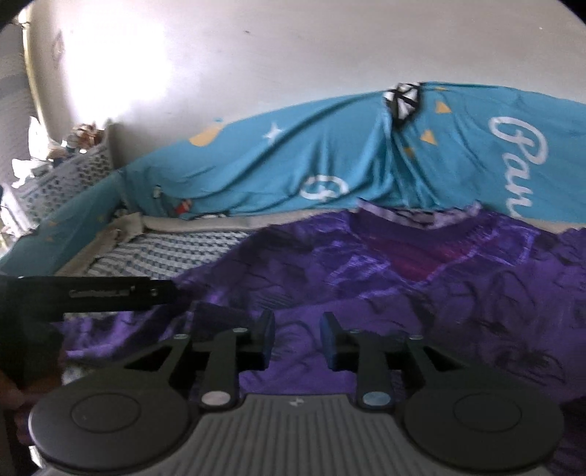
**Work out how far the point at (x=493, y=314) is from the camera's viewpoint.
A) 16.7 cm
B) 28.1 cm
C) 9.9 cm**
A

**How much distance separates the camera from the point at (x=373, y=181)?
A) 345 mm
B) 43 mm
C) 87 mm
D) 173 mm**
A

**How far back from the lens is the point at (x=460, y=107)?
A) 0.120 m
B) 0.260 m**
B

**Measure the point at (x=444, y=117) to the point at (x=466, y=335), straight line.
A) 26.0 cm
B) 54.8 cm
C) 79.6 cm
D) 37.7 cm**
A

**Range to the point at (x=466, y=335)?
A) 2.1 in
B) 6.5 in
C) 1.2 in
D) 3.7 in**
B

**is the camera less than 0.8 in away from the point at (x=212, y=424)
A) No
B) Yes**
A

